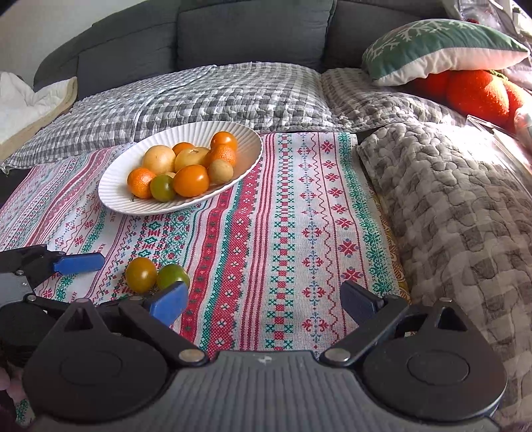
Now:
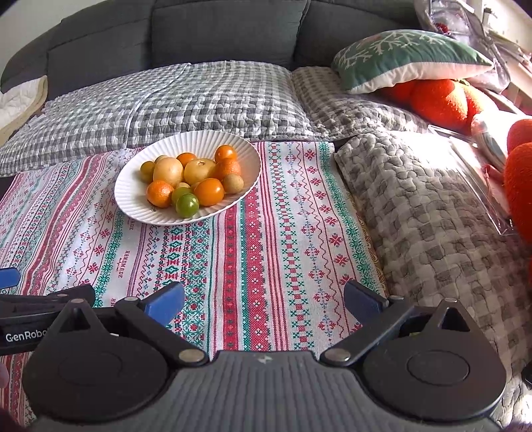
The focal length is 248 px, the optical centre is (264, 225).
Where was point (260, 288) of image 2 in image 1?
[232, 304]
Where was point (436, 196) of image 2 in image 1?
[483, 192]
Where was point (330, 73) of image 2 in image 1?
[360, 73]
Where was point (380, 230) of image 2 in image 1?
[411, 237]
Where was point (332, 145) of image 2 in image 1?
[354, 136]
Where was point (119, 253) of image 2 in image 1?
[95, 245]
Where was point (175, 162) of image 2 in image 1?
[166, 150]
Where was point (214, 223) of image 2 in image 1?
[196, 219]
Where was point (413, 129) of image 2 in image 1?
[450, 122]
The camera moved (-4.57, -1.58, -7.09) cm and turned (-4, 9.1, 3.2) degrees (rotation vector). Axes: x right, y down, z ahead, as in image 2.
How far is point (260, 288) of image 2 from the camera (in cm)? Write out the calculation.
Same point in image 1: (232, 304)
Lens distortion: small
Corrected for the turn = (232, 304) rotated by (4, -9.1, -3.2) degrees = (196, 290)
Parallax in x = 196 - 260 = -64 px
Pixels from centre = 196 - 264 = -68 px
Depth = (focal length * move right - pixels from centre * move ahead) / parallax = (248 * (-4.57) - (-68) * (-7.09)) / (-64) = (-1133.36 - 482.12) / (-64) = -1615.48 / (-64) = 25.2 cm
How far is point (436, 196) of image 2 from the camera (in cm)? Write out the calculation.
Same point in image 1: (483, 192)
Lens distortion: too large to triangulate
Depth by eye: about 25.5 cm
